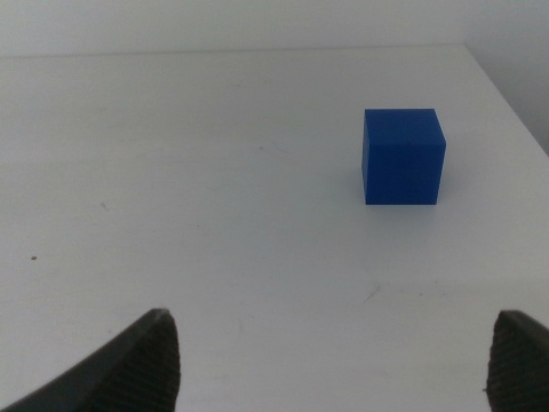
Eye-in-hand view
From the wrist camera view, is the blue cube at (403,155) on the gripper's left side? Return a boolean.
False
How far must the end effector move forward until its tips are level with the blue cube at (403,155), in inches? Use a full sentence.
The gripper's remaining advance to be level with the blue cube at (403,155) is 9.3in.
